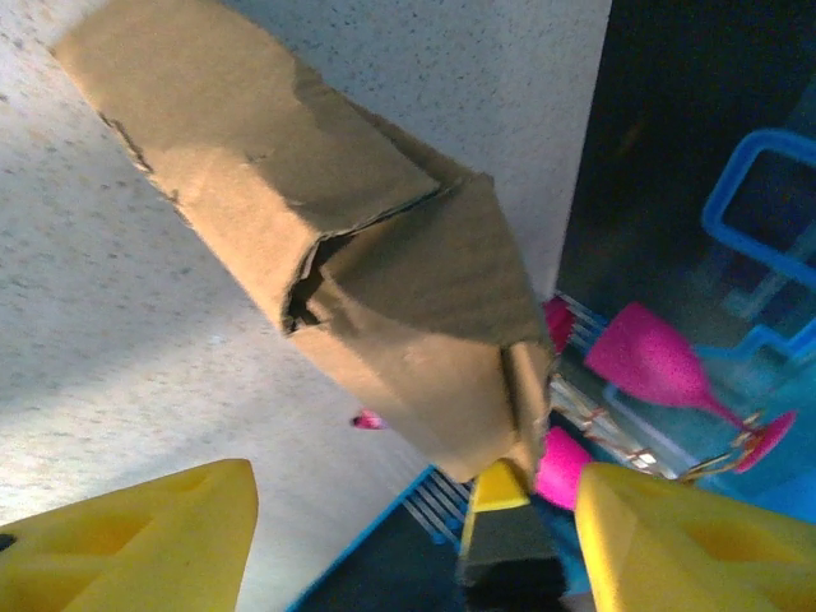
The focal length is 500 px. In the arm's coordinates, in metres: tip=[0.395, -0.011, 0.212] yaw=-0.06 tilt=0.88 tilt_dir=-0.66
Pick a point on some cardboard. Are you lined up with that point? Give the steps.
Cardboard: at (372, 247)
Going straight down, the gripper lands at: (31, 93)
Gap right in the image ≈ 0.026 m
Gap up in the image ≈ 0.016 m, after correcting for the viewing angle (in raw pixels, the point is below the landing spot)
Image right, in the arm's axes = (cos(yaw), sin(yaw)) = (cos(-0.06), sin(-0.06)) = (0.998, -0.060)
Image up, in the arm's axes = (-sin(yaw), cos(yaw)) = (0.060, 0.998)
Move = gap right × image right + gap up × image up = 0.026 × (0.998, -0.060) + 0.016 × (0.060, 0.998) = (0.027, 0.014) m
Target = tip + move = (0.395, -0.011) + (0.027, 0.014) = (0.422, 0.003) m
Length of the move = √(0.027² + 0.014²) = 0.030 m
Lined up (within 0.02 m)? 0.030 ≥ 0.02, so no
